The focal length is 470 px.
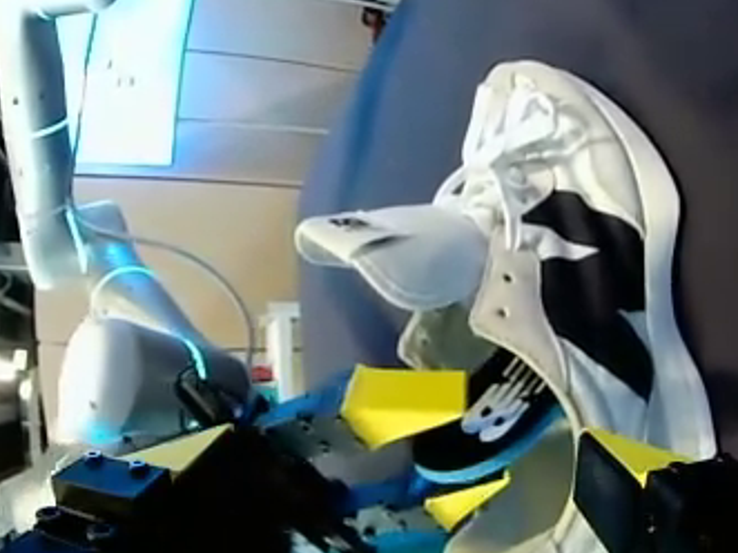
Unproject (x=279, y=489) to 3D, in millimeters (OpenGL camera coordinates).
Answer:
(-38, -88, -179)

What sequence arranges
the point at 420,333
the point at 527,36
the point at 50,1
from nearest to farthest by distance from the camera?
the point at 420,333
the point at 527,36
the point at 50,1

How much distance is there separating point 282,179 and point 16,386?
556.3cm

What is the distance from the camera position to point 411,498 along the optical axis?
18.0 centimetres

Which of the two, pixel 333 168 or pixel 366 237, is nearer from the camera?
pixel 366 237

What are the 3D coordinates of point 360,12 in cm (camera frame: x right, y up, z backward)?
(-8.8, 173.4, -276.1)

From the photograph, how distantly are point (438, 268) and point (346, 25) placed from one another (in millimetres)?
3000

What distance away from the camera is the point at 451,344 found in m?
0.212

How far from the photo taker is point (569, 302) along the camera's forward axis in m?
0.175

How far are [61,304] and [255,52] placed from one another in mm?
1736

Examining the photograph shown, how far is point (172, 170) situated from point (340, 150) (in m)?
1.638

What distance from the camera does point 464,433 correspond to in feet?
0.533

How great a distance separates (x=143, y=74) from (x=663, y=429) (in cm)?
213.2

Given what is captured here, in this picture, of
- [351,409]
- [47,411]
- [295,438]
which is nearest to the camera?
[351,409]

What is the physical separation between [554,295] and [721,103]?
0.128 metres

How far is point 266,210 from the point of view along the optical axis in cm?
230.4

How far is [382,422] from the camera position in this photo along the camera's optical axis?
15.3 centimetres

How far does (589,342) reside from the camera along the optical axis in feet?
0.548

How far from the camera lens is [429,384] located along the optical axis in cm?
15.2

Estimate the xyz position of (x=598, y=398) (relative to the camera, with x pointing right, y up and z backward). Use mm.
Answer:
(85, -47, -158)

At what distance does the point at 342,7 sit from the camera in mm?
2717

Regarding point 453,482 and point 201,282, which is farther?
point 201,282

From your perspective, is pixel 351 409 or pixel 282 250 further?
pixel 282 250
